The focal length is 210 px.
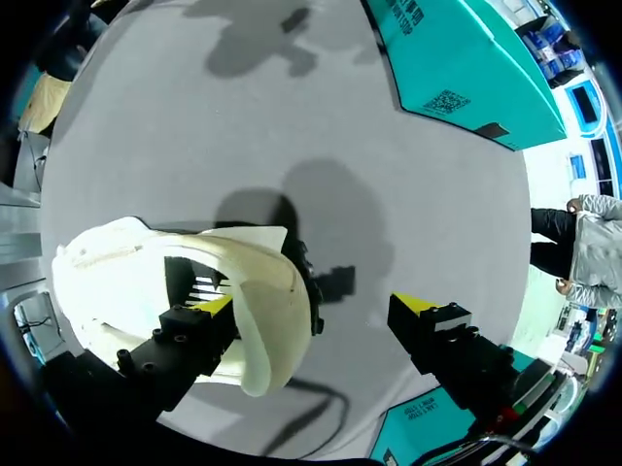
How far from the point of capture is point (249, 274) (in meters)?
0.078

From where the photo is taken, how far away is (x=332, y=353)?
0.180 m

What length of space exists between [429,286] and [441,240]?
54 millimetres

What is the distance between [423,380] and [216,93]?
0.441 metres

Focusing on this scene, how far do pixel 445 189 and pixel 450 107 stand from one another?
0.096m

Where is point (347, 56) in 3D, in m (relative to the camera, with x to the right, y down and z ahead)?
(0.037, -0.196, 0.182)

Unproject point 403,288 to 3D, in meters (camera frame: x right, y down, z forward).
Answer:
(0.091, 0.067, 0.192)

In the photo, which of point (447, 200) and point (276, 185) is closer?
point (276, 185)

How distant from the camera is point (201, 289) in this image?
12.4 cm

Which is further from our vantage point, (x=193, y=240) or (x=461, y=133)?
(x=461, y=133)

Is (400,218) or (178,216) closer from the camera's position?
(178,216)

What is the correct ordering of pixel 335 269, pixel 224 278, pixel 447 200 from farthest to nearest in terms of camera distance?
1. pixel 447 200
2. pixel 335 269
3. pixel 224 278

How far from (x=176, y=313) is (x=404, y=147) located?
0.753 ft

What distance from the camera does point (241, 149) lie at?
16.6 cm

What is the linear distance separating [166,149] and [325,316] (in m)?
0.223

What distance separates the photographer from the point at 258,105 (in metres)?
0.168

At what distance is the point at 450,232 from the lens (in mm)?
202

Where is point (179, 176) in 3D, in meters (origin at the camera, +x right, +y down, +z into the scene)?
(-0.125, -0.044, 0.156)

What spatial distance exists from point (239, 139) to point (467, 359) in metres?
0.209

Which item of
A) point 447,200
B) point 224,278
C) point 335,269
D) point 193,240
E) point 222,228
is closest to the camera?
point 193,240

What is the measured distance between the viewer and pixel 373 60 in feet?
0.614

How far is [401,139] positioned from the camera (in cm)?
19.1

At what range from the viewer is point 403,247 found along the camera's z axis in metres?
0.191
